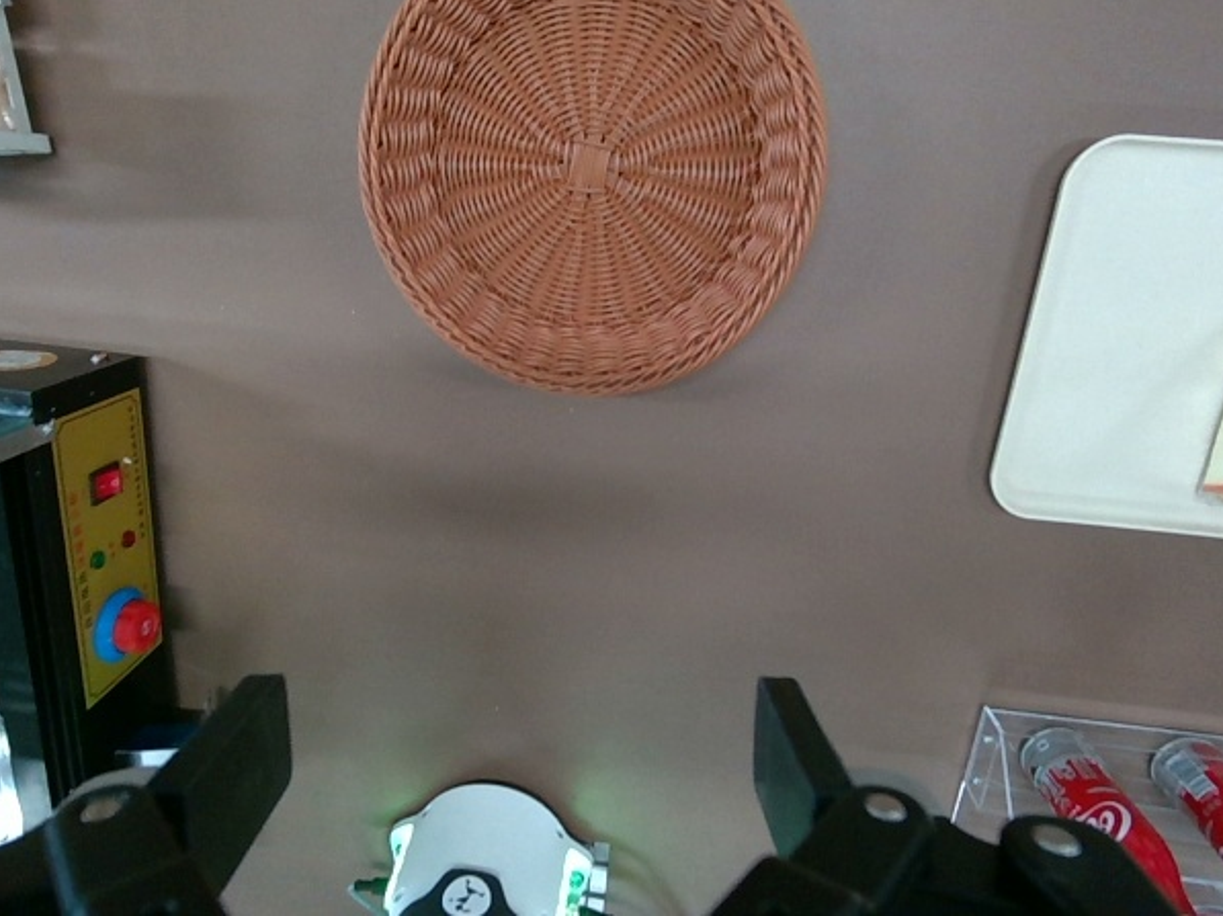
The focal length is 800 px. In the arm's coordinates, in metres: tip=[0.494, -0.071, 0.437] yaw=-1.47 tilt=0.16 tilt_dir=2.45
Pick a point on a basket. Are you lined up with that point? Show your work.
Basket: pixel (593, 156)
Spot straight below the gripper: (632, 349)
Gap right in the image ≈ -0.028 m
Gap up in the image ≈ 0.128 m
Image right, in the arm's axes = (cos(yaw), sin(yaw)) = (cos(-1.47), sin(-1.47)) = (0.101, -0.995)
Image up, in the arm's axes = (-sin(yaw), cos(yaw)) = (0.995, 0.101)
Move = gap right · image right + gap up · image up = -0.028 · (0.101, -0.995) + 0.128 · (0.995, 0.101) = (0.125, 0.041) m
Goal = tip + move = (0.494, -0.071) + (0.125, 0.041) = (0.619, -0.030) m
Distance to move = √(0.125² + 0.041²) = 0.132 m
Lined up (within 0.02 m)? 0.132 ≥ 0.02, so no
